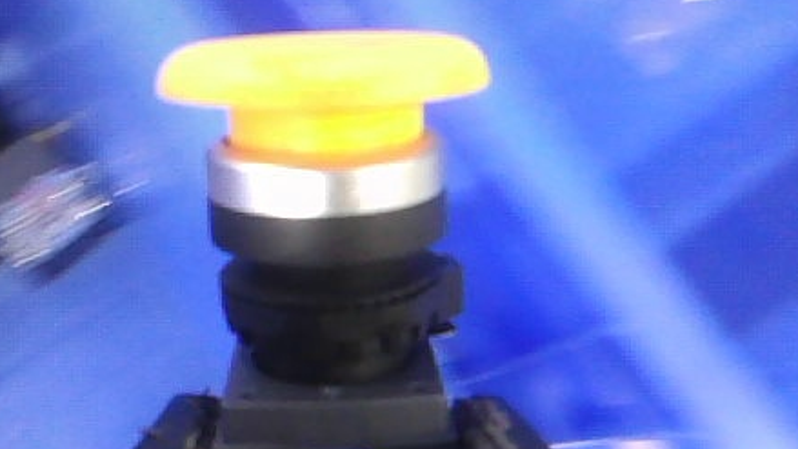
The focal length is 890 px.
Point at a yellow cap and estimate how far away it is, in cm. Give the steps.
Pixel: (317, 99)
Endpoints: (168, 99), (442, 99)
Apparent span = 442 − 168 = 274 px
True span ≈ 3.3 cm
Distance from the camera = focal length × true span / apparent span = 890 × 3.3 / 274 = 10.7 cm
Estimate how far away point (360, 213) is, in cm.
10.3
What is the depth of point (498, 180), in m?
0.207
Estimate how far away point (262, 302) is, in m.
0.107
